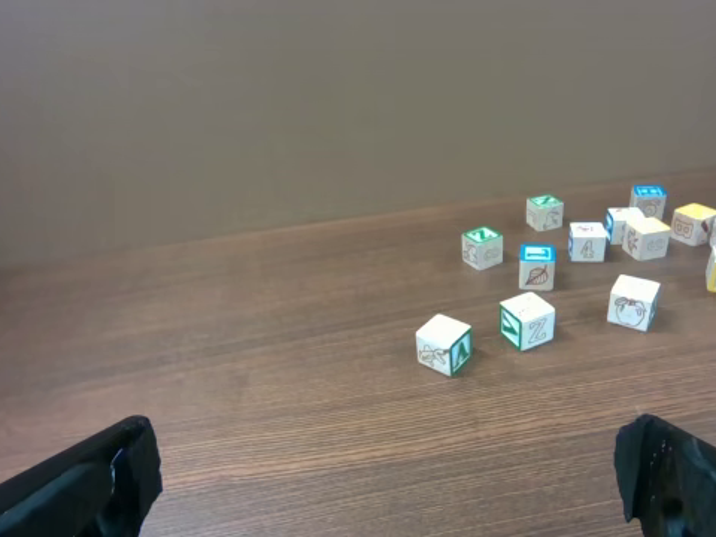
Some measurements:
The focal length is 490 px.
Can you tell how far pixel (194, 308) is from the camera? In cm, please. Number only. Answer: 49.1
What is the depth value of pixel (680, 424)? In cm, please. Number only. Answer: 28.0
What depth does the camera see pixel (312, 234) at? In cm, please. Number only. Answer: 60.9
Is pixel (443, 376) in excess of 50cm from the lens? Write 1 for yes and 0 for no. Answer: 0
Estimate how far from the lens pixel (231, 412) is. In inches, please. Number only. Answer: 13.8
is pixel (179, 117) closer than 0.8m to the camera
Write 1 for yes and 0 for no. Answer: 1
